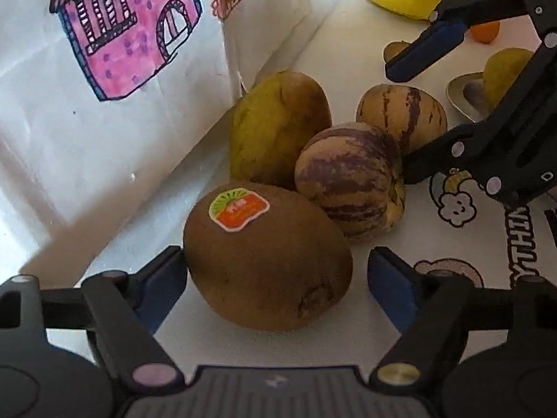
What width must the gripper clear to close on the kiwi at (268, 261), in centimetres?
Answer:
Roughly 4.9 cm
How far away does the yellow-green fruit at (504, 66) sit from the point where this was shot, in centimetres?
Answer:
Roughly 21.9 cm
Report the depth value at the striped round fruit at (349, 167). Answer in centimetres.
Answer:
Roughly 15.7 cm
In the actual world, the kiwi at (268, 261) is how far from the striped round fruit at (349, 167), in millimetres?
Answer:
Roughly 54 mm
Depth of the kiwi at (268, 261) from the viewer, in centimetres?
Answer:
Roughly 12.2 cm
